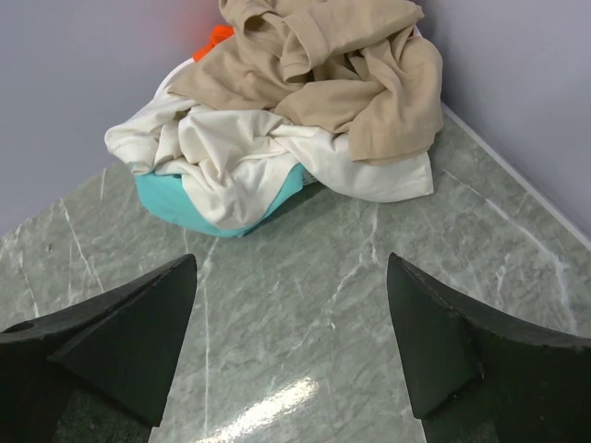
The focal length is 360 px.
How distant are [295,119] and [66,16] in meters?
0.311

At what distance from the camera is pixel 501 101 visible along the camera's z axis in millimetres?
398

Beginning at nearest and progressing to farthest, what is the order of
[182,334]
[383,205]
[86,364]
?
[86,364] < [182,334] < [383,205]

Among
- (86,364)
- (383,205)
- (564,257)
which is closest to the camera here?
(86,364)

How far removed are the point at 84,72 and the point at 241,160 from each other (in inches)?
11.16

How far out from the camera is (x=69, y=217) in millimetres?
592

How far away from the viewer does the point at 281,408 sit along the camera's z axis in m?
0.379

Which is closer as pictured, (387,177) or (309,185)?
(387,177)

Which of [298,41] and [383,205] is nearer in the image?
[298,41]

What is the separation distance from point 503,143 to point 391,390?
1.032 feet

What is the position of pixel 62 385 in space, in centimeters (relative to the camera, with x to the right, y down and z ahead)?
(-4.6, 3.2, 6.8)

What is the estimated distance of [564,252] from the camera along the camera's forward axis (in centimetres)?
36.0

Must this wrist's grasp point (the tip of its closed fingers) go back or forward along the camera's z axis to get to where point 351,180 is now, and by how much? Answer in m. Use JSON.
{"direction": "forward", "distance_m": 0.240}

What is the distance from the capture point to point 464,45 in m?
0.406

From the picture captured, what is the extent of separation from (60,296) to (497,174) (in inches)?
24.12

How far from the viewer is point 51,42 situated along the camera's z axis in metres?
0.445

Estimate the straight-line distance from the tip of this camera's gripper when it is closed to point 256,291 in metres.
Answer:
0.304

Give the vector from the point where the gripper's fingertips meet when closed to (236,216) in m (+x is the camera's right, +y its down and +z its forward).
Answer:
(-0.065, -0.022, 0.238)

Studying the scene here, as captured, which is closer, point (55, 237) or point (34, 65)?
point (34, 65)

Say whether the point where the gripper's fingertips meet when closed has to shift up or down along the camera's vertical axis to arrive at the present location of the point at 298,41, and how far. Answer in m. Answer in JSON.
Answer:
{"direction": "up", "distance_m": 0.196}

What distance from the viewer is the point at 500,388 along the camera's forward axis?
6.3cm

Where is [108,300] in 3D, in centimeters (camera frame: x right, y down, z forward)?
(-5.2, 2.2, 9.6)

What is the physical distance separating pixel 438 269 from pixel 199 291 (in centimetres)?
29.1

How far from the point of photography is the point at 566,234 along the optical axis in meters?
0.367

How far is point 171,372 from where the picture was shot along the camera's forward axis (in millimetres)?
122

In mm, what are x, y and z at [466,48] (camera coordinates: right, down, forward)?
(183, -192, 403)

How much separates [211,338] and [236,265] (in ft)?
0.303
